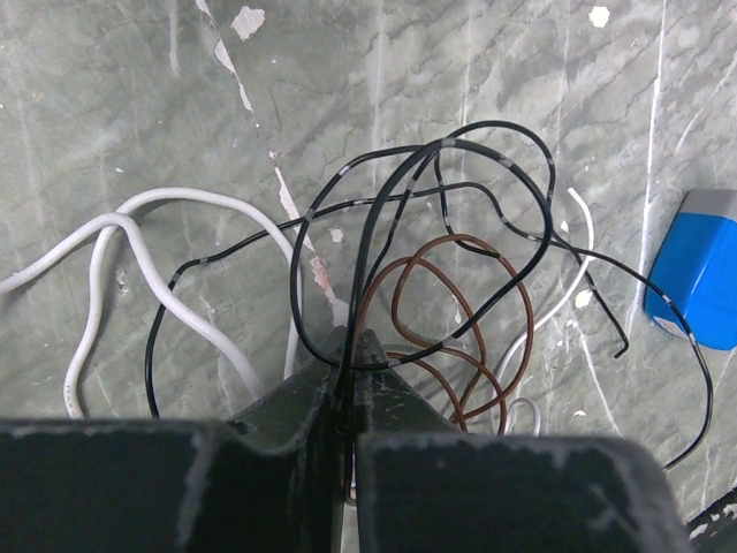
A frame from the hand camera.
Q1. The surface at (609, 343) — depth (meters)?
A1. About 0.189 m

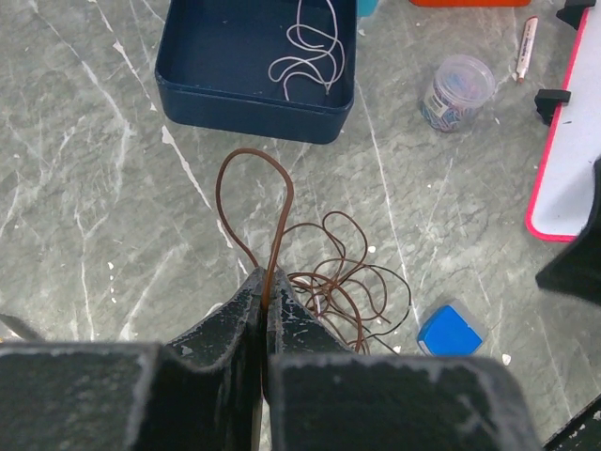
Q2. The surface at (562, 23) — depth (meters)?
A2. About 0.546 m

